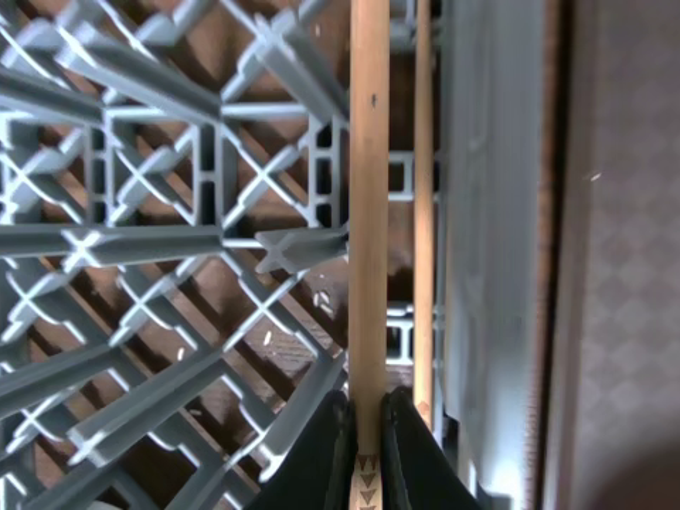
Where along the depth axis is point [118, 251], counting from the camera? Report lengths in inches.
5.2 inches.
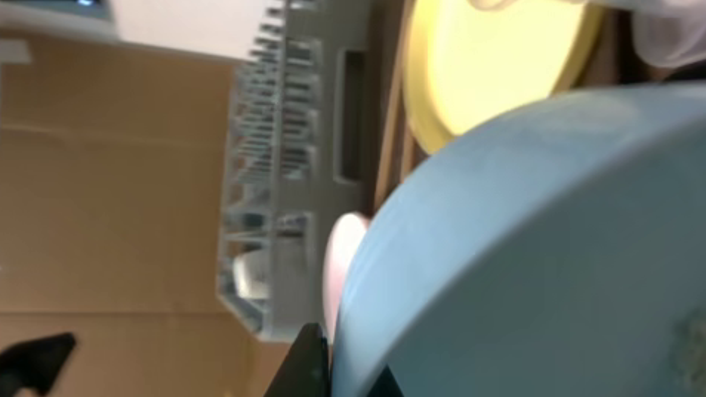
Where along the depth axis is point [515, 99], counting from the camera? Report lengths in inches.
11.3 inches.
